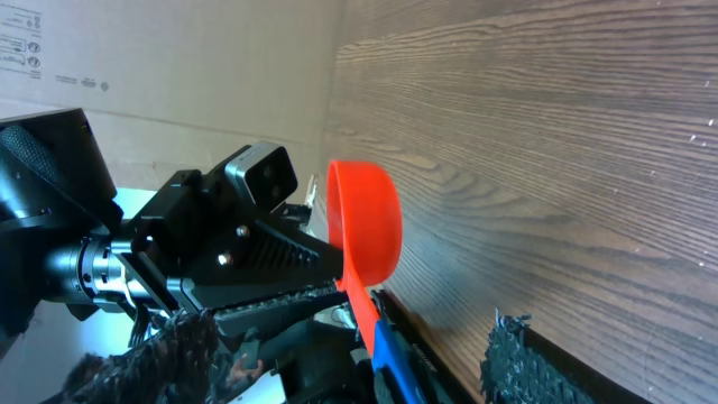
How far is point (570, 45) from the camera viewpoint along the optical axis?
0.287 metres

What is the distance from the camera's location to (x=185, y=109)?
705 mm

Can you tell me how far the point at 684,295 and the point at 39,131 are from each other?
36.8 cm

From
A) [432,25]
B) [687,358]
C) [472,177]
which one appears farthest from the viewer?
[432,25]

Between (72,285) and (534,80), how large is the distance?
37.1cm

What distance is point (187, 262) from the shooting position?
18.7 cm

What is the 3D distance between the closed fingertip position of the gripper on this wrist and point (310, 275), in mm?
93

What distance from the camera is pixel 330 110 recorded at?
0.807 m

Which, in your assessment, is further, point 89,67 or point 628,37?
point 89,67

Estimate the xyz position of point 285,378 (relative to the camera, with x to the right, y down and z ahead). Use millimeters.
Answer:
(-65, 163, 332)

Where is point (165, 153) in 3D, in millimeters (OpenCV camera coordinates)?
(-375, -93, 714)

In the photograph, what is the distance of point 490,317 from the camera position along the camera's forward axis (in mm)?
343

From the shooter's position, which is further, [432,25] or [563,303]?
[432,25]

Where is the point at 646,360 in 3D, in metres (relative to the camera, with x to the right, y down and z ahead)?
(0.180, 0.100, 0.224)

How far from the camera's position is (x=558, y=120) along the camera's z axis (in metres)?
0.293

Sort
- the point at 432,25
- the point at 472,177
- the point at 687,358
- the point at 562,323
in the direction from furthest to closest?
the point at 432,25 > the point at 472,177 > the point at 562,323 > the point at 687,358

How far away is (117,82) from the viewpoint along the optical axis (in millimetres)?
650

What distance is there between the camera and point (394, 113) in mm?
541

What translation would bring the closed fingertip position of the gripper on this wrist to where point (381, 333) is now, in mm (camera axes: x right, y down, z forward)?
(10, 14, 40)

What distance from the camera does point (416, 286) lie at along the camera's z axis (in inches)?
17.98

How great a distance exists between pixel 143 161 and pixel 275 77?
0.309 meters

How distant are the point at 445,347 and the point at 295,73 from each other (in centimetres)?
61.8

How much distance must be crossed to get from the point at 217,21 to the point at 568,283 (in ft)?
2.370

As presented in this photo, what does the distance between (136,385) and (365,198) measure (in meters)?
0.111

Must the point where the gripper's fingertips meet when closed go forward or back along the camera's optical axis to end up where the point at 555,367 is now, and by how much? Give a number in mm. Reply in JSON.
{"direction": "back", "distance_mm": 29}

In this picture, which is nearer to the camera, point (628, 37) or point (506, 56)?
point (628, 37)

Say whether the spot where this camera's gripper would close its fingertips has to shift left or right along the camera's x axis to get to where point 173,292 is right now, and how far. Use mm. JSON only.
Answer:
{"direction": "left", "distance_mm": 90}
